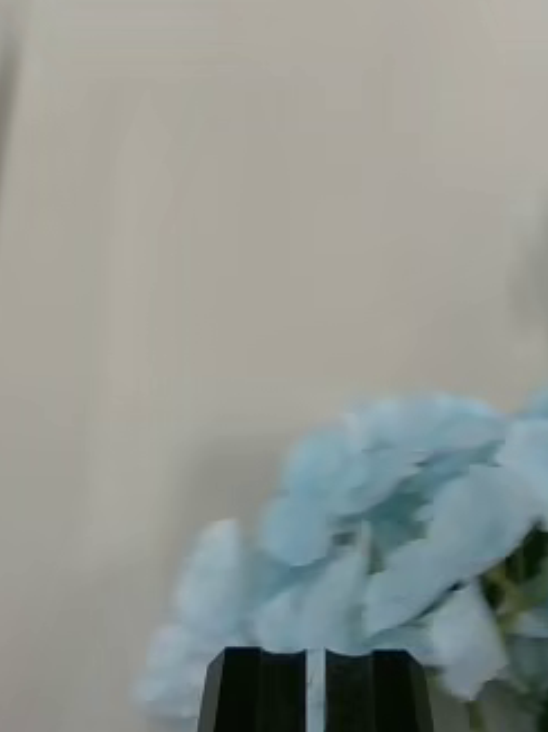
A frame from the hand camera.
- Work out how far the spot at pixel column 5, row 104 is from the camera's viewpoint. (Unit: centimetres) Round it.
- roughly 36 cm
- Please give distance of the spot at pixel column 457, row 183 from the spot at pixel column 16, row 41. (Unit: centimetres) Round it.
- roughly 22 cm
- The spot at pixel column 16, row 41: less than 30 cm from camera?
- no
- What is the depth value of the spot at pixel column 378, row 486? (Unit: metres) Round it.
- roughly 0.30 m
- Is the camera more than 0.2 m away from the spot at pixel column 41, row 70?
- yes
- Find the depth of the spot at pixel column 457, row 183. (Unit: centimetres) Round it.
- roughly 43 cm
